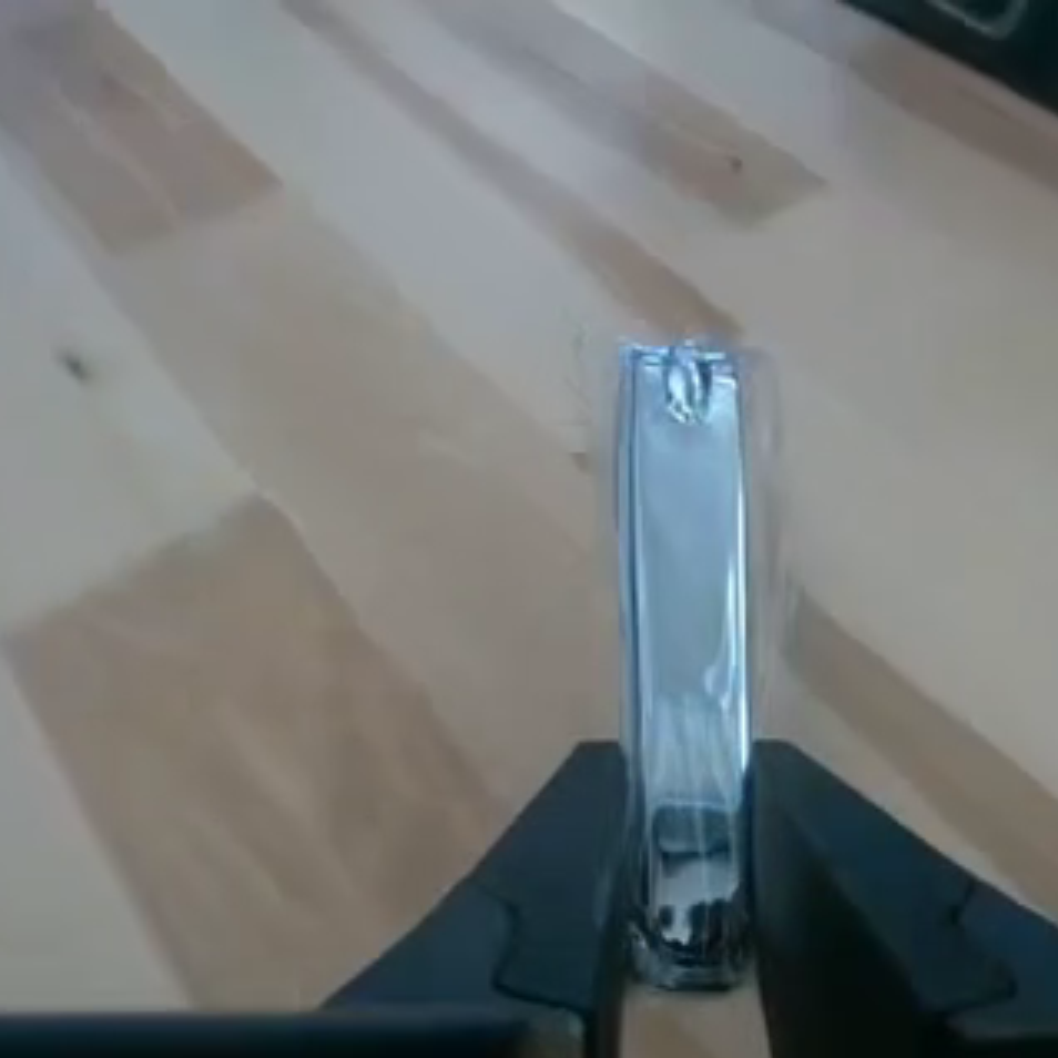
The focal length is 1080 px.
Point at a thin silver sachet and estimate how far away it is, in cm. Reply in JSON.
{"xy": [687, 633], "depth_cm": 11.1}
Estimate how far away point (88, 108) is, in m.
0.24
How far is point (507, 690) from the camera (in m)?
0.15
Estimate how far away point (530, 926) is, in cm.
6.7
